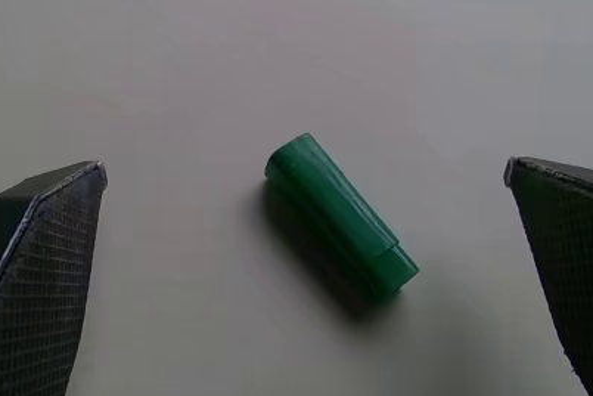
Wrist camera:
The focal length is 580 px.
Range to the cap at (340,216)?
10.3cm.
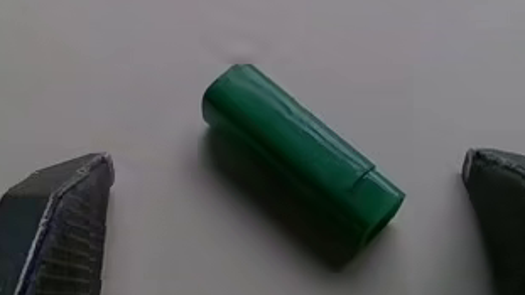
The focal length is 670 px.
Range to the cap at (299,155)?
9.3cm.
